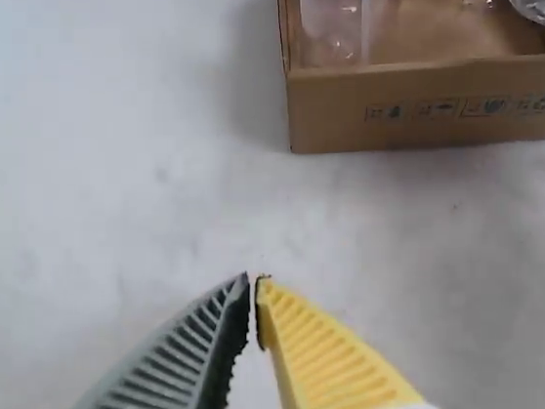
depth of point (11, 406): 17.1 cm
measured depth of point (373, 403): 8.4 cm
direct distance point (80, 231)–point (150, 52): 12.6 cm
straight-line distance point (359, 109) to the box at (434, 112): 3.5 cm
